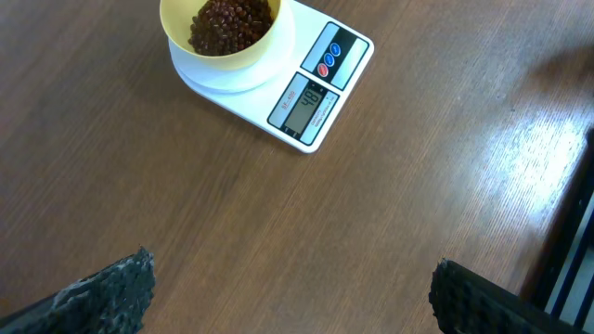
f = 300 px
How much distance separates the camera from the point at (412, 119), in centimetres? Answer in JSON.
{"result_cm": 34.0}
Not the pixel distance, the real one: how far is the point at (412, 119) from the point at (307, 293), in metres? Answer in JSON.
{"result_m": 0.222}
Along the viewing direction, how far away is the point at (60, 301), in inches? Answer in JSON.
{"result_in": 2.5}
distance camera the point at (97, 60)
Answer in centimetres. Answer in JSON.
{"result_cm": 38.2}
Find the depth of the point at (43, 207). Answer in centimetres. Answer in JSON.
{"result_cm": 34.5}
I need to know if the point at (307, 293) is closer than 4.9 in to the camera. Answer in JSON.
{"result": false}
